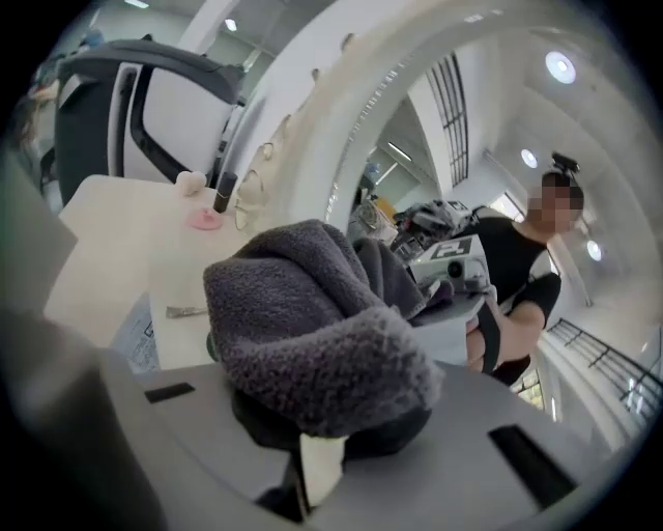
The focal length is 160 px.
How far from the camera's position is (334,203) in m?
0.131

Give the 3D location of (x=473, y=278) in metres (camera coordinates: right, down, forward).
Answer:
(0.140, 0.015, 0.127)

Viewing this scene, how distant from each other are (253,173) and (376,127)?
0.149 metres

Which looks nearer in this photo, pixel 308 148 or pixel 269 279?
pixel 269 279

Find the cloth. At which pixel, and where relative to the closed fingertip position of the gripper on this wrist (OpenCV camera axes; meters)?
(312, 343), offset (-0.002, -0.022, -0.049)

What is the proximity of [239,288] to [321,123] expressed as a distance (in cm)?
12.9

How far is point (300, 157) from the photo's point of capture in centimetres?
10.5

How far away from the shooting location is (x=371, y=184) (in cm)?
81.1

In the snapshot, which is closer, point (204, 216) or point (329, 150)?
point (329, 150)

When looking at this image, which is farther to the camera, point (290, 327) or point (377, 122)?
point (377, 122)

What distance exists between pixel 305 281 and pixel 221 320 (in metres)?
0.047

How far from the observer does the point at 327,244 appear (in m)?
0.090

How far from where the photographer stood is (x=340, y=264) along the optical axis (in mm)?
87

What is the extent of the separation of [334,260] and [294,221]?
2.01 inches

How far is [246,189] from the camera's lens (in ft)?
0.548

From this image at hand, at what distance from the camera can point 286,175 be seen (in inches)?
4.47

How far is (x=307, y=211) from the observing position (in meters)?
0.118

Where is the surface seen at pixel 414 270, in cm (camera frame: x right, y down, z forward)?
(11.2, 0.9, 20.4)
